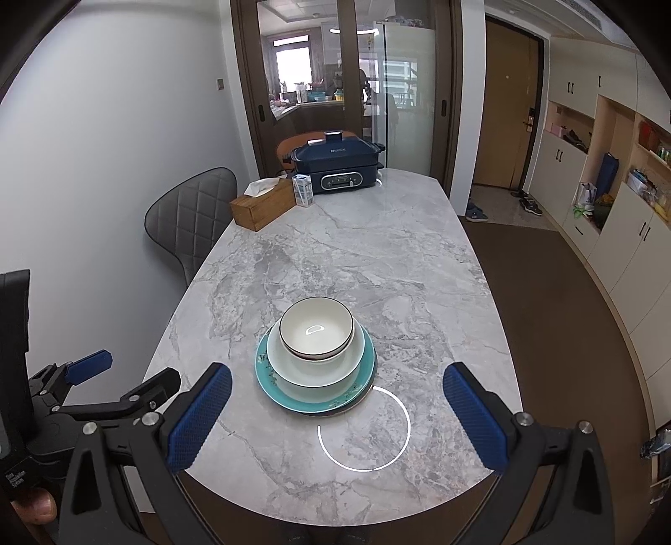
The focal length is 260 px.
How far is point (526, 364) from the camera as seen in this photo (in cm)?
112.6

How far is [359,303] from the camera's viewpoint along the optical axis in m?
0.586

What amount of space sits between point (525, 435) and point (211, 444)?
49.7cm

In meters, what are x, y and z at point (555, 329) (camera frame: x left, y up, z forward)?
(-1.433, -0.262, 1.237)

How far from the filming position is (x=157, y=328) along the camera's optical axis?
3.304ft

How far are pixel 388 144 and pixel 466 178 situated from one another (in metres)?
0.708

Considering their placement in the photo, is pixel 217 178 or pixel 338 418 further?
pixel 217 178

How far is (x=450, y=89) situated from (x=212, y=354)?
2.129m

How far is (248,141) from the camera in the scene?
5.492ft

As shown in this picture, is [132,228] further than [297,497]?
Yes

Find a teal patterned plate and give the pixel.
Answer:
(268, 385)

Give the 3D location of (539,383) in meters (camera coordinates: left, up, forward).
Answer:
(-1.110, -0.519, 1.037)

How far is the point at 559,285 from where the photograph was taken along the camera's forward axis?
1467 millimetres

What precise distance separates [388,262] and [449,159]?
5.345 feet

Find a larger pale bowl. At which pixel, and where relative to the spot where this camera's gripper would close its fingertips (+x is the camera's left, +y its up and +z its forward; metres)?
(318,370), offset (0.032, -0.090, 0.261)

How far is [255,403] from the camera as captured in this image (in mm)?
437

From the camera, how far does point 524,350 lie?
118.6 cm

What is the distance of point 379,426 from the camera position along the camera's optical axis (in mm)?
393

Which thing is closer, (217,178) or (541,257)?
(217,178)
